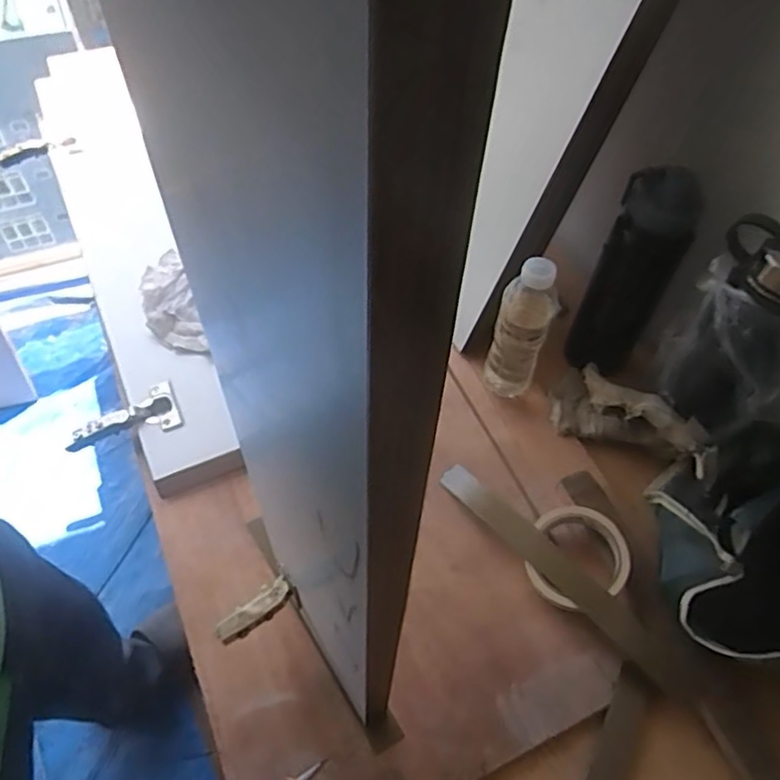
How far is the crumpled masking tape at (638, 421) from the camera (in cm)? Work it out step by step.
Edges: (552, 398), (706, 434)
True span ≈ 17.7 cm
Span in the image = √((706 - 552)² + (434 - 398)²) = 158 px
Focal length ≈ 640 px
Depth = focal length · true span / span in the image = 640 · 17.7 / 158 = 71.7 cm
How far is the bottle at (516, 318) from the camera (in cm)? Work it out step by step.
Edges: (549, 259), (496, 394)
True span ≈ 15.7 cm
Span in the image = √((549 - 496)² + (394 - 259)²) = 145 px
Depth = focal length · true span / span in the image = 640 · 15.7 / 145 = 69.3 cm
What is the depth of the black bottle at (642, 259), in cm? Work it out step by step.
Edges: (680, 166), (599, 372)
True span ≈ 23.8 cm
Span in the image = √((680 - 599)² + (372 - 166)²) = 221 px
Depth = focal length · true span / span in the image = 640 · 23.8 / 221 = 68.9 cm
